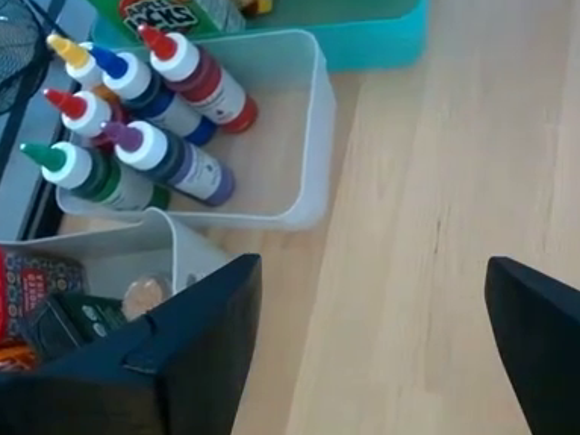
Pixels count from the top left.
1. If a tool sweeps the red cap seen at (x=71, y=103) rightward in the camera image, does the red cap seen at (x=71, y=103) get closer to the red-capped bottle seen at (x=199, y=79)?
yes
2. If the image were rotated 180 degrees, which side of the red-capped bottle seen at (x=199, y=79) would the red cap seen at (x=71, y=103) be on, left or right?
right
